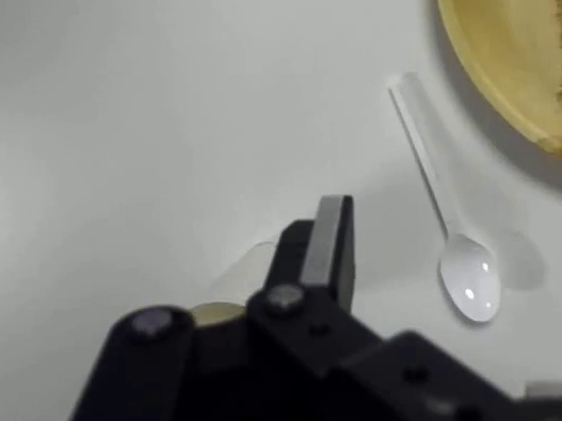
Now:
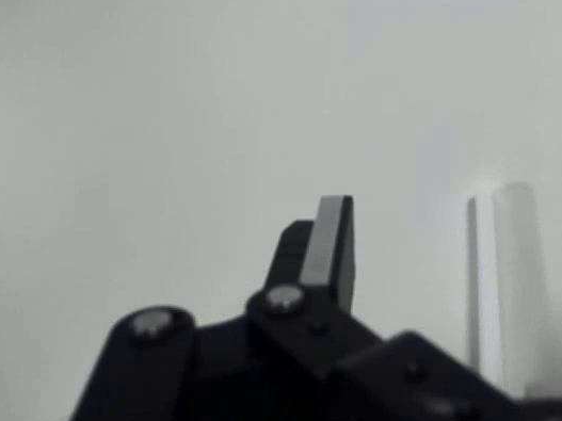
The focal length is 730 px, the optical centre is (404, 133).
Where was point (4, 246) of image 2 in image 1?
[173, 195]
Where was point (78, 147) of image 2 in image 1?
[190, 133]
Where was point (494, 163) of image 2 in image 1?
[393, 68]
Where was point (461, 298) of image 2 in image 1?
[402, 137]
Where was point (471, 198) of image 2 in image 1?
[389, 89]
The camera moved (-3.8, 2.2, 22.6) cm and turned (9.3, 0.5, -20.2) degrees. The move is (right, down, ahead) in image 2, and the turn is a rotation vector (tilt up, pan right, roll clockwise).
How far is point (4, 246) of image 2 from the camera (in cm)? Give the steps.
Same point in image 1: (173, 195)
Lens distortion: small
Without the rotation = (173, 195) rotated by (-9.3, -0.5, 20.2) degrees = (134, 227)
Disparity in x = 134 - 4 = 130 px
Pixels from centre = 134 - 404 = -270 px
Depth = (focal length * move right - pixels from centre * move ahead) / disparity = (730 * (-3.8) - (-270) * 22.6) / 130 = (-2774 - (-6102)) / 130 = 3328 / 130 = 25.6 cm
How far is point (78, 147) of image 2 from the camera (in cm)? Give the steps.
Same point in image 1: (190, 133)
Lens distortion: small
Without the rotation = (190, 133) rotated by (-9.3, -0.5, 20.2) degrees = (175, 174)
Disparity in x = 175 - 78 = 97 px
Pixels from centre = 175 - 404 = -229 px
Depth = (focal length * move right - pixels from centre * move ahead) / disparity = (730 * (-3.8) - (-229) * 22.6) / 97 = (-2774 - (-5175.4)) / 97 = 2401.4 / 97 = 24.8 cm
